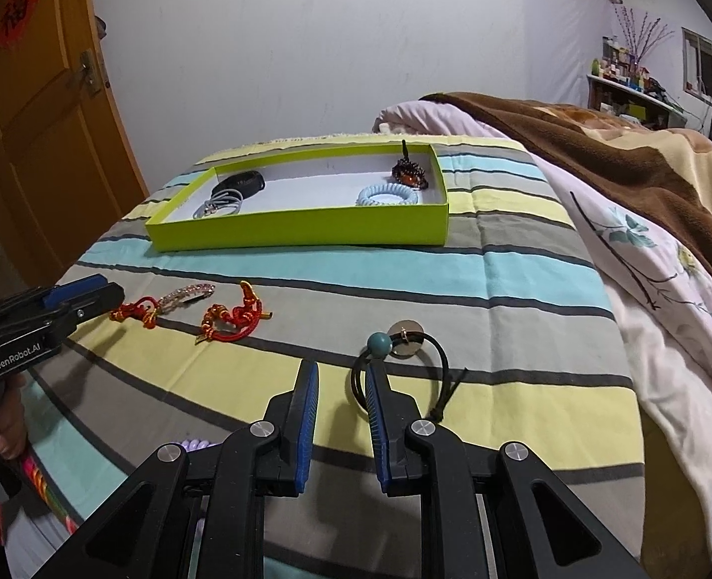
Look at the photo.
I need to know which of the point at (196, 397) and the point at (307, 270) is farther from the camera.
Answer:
point at (307, 270)
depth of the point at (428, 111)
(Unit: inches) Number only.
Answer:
23.4
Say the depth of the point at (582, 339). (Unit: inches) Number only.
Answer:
5.6
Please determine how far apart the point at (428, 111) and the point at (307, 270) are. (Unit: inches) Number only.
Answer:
22.7
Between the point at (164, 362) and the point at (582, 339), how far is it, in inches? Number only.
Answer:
10.1
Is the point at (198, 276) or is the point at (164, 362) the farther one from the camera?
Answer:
point at (198, 276)
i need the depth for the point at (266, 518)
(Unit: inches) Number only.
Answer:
3.9
